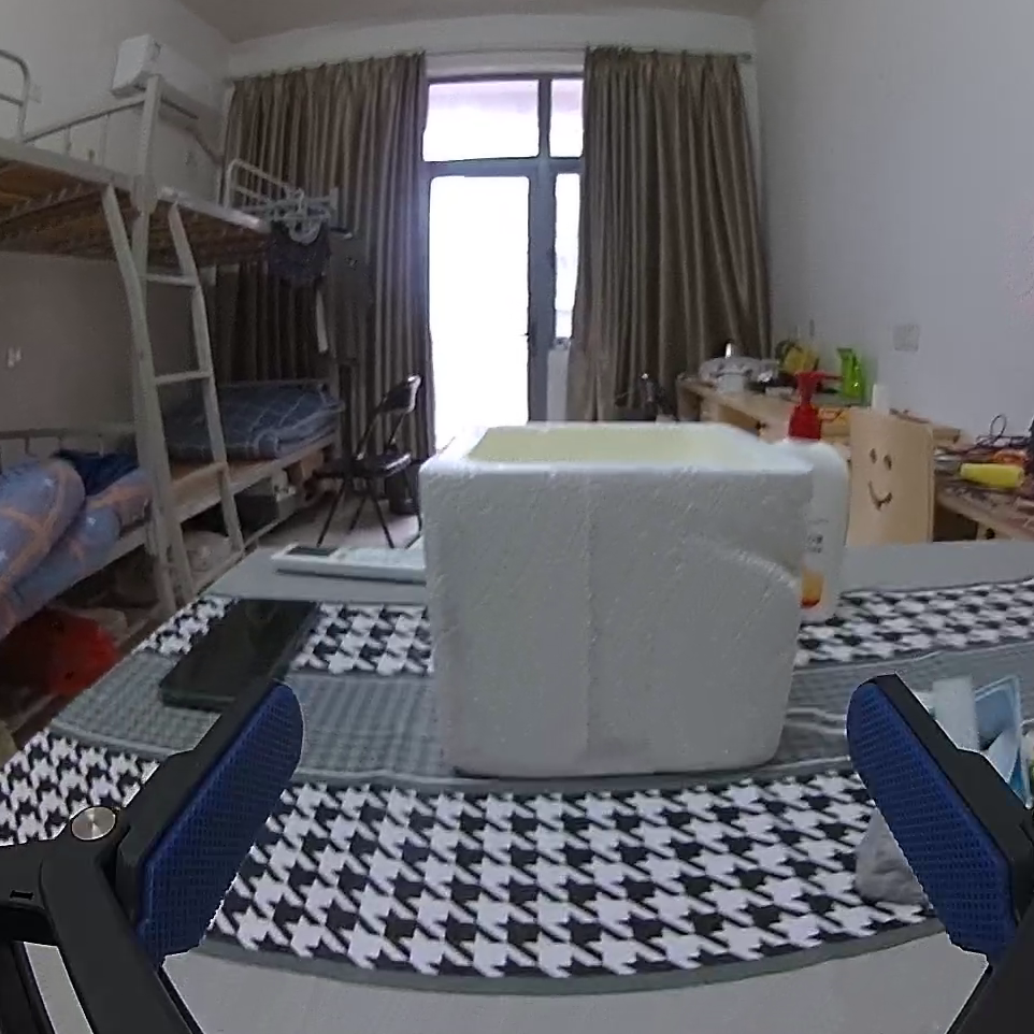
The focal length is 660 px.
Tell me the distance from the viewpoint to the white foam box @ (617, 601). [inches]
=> Around 11.3in
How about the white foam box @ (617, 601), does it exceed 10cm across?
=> Yes
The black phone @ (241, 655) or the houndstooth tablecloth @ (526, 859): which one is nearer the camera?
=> The houndstooth tablecloth
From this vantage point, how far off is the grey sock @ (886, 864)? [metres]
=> Around 0.216m
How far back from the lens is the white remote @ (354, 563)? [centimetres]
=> Around 57.8cm
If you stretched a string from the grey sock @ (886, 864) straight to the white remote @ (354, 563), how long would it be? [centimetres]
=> Around 49.5cm
